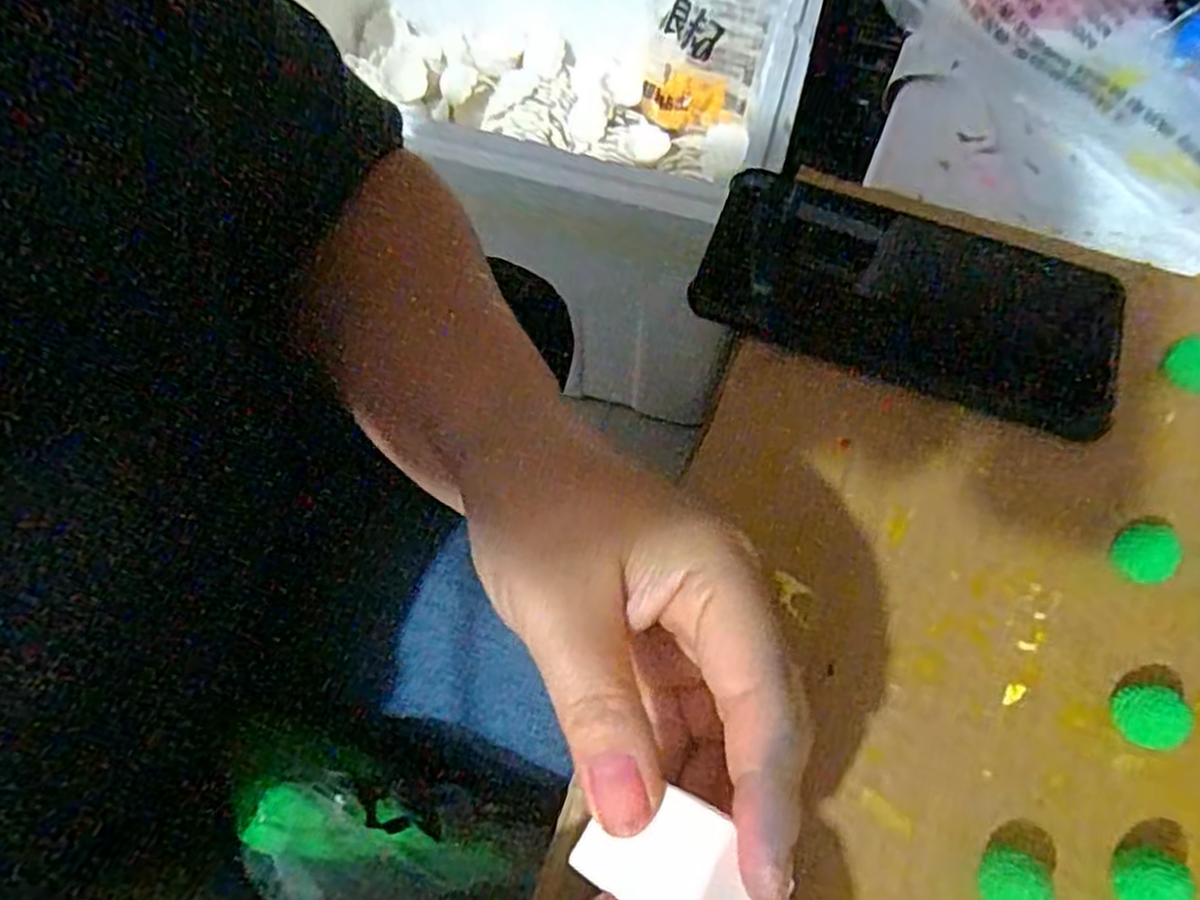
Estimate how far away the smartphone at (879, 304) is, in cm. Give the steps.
Edge pixels: (707, 244), (1118, 369)
Physical size across the view ≈ 17.1 cm
Apparent size = √((1118 − 707)² + (369 − 244)²) = 430 px
Focal length ≈ 770 px
Depth = focal length × physical size ÷ apparent size = 770 × 17.1 ÷ 430 = 30.6 cm
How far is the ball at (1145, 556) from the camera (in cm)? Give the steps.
Edge pixels: (1108, 551), (1182, 551)
Physical size across the view ≈ 2.6 cm
Apparent size = 1182 − 1108 = 74 px
Depth = focal length × physical size ÷ apparent size = 770 × 2.6 ÷ 74 = 27.1 cm
